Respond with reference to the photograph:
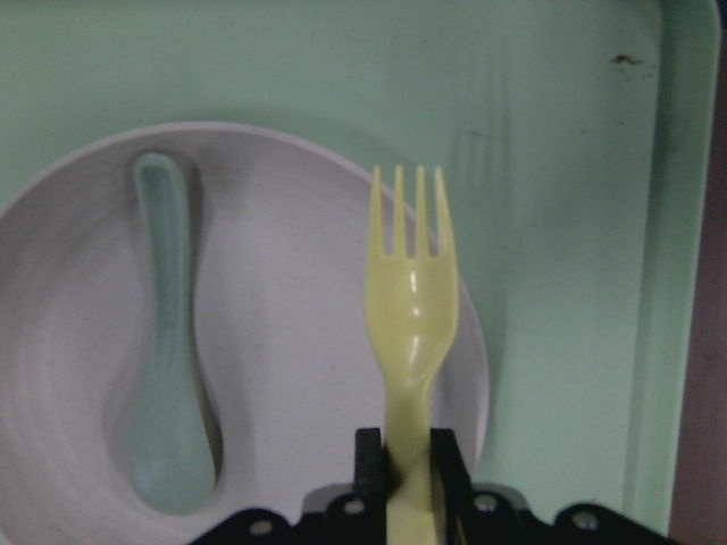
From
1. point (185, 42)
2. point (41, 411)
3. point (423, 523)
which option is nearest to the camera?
point (423, 523)

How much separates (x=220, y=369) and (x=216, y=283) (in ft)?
0.119

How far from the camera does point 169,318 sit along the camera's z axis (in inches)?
8.16

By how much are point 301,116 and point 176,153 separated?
4.8 cm

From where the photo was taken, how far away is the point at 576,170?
8.08 inches

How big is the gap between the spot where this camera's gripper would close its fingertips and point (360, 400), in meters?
0.061

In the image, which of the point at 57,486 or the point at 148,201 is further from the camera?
the point at 57,486

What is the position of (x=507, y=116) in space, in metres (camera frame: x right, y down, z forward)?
(0.052, -0.058, 0.201)

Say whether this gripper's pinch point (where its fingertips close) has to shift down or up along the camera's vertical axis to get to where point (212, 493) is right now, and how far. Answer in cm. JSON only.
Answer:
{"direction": "down", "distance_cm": 3.6}

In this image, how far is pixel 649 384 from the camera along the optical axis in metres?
0.221

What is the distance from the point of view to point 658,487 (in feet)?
0.744

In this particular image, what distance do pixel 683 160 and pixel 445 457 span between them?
151 mm

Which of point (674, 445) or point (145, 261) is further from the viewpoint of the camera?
point (674, 445)

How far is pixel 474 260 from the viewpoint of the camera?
0.210m

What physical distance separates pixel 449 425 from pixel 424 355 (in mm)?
80

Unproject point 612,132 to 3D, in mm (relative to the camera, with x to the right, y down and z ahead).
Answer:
(94, -53, 203)

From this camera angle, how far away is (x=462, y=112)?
0.200 m

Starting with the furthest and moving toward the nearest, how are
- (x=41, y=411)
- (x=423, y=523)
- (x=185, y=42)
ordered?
(x=41, y=411) → (x=185, y=42) → (x=423, y=523)

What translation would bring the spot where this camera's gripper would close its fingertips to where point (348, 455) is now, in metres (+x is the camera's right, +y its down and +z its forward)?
(-0.020, 0.019, 0.063)

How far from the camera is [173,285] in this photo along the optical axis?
0.205 meters

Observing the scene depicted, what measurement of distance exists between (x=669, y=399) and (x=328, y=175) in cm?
17.0

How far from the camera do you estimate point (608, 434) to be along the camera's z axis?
225mm

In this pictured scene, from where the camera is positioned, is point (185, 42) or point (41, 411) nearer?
point (185, 42)

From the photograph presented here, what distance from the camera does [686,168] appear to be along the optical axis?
0.669ft

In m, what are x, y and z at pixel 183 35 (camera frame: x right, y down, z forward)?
(-0.069, -0.086, 0.193)

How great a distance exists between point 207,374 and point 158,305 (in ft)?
0.112

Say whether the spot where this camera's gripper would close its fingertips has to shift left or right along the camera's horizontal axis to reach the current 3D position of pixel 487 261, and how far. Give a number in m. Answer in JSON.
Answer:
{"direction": "right", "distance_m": 0.036}
